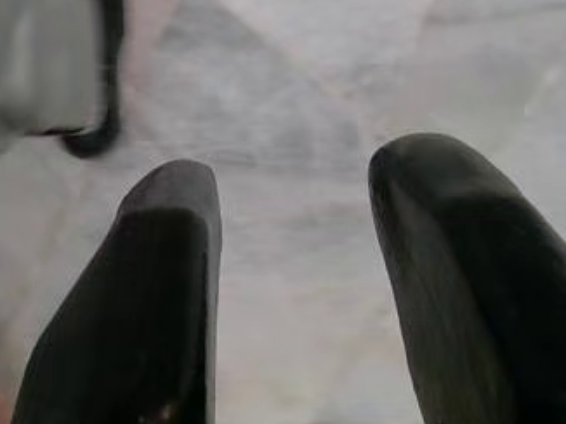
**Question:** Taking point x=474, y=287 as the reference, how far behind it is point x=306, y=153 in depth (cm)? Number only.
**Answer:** 56.5

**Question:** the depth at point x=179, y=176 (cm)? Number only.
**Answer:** 9.0

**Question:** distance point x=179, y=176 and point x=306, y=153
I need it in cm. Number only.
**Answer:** 54.9

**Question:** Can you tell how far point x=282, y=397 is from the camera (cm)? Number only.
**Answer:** 73.8

